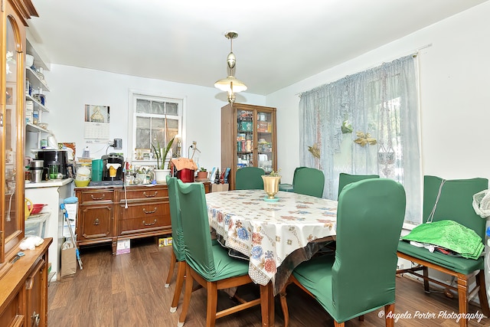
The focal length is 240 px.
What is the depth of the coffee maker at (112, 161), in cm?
314.6
